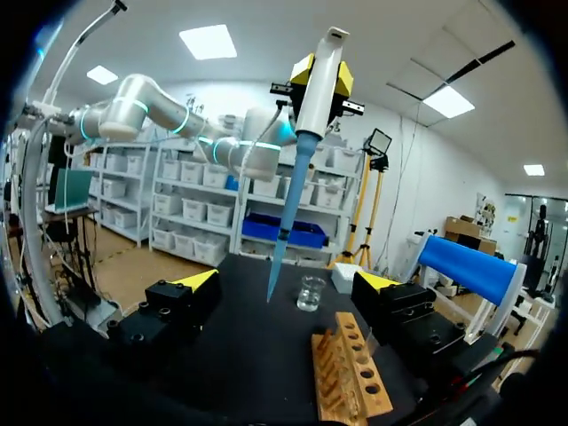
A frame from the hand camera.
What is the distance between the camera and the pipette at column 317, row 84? I'd estimate 13.5 centimeters.
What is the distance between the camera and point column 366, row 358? I'd estimate 19.2 centimeters.
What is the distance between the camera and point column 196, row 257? I'd estimate 192.7 centimeters.
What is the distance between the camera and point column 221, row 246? I'd estimate 206.7 centimeters.
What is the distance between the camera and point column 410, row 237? I'd estimate 216.1 centimeters.
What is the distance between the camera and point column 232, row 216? I'd estimate 209.3 centimeters.
